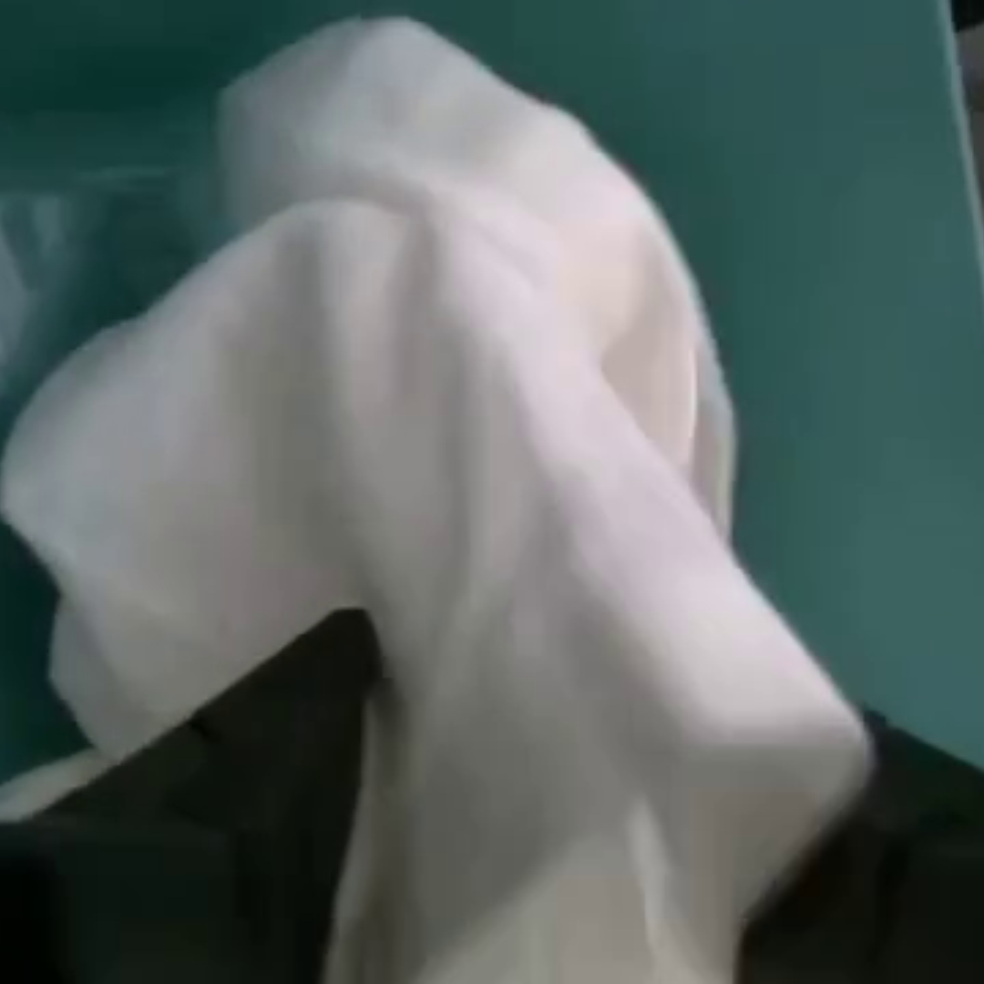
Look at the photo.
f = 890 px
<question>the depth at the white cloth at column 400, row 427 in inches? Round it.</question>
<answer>roughly 4 inches</answer>
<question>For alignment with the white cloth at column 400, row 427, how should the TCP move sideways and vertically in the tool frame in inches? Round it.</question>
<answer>1 inch to the left, then 1 inch up</answer>
